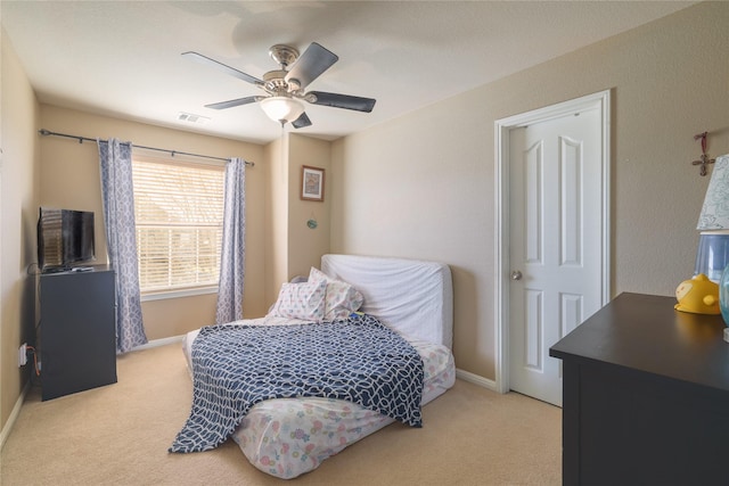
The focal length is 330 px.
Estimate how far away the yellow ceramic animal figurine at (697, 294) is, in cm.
131.5
